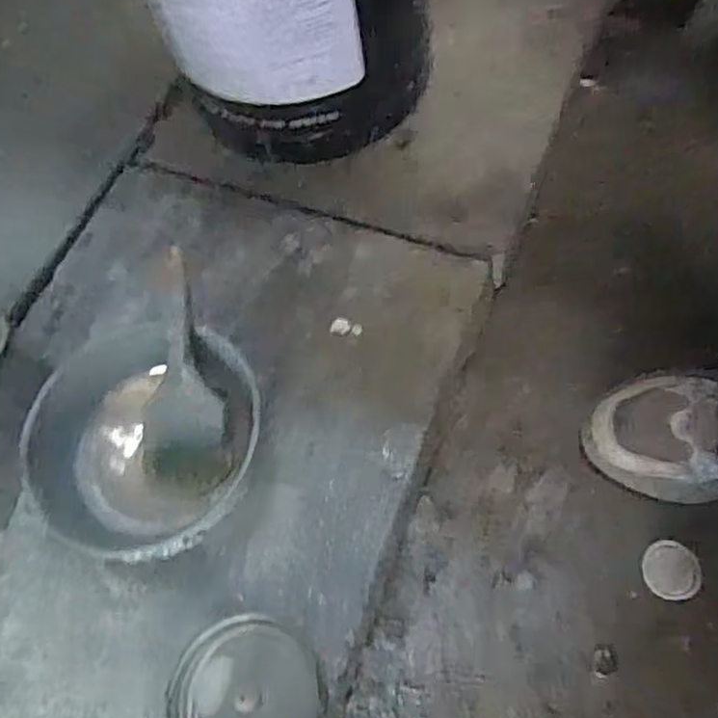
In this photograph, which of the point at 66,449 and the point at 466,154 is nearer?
the point at 66,449

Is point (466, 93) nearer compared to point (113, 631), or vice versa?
point (113, 631)

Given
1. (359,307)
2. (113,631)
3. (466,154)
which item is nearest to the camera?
(113,631)

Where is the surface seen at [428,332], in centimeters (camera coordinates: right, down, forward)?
(6.0, -2.3, 57.6)

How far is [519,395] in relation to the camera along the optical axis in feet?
1.981

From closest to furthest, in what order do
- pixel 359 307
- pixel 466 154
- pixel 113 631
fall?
pixel 113 631, pixel 359 307, pixel 466 154

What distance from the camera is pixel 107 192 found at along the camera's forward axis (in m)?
0.690

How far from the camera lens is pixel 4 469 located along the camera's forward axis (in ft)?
1.679

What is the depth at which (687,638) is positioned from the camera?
1.679 ft

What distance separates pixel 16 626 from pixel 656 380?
1.758 ft

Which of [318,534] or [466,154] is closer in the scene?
[318,534]

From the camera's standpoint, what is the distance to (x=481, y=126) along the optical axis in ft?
2.249

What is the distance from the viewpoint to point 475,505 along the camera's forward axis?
57.3 centimetres

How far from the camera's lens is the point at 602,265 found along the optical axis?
2.127 feet

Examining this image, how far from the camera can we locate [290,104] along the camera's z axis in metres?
0.593

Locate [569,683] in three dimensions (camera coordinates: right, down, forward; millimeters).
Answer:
(162, 249, 520)

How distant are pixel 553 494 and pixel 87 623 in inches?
14.93

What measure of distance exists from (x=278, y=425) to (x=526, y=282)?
0.275 meters

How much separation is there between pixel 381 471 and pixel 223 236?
0.278m

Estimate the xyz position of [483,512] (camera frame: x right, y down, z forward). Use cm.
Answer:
(10.5, 13.0, 57.1)

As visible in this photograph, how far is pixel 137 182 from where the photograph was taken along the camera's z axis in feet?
2.255

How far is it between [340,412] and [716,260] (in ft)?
1.292

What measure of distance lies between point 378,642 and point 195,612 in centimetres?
14.8
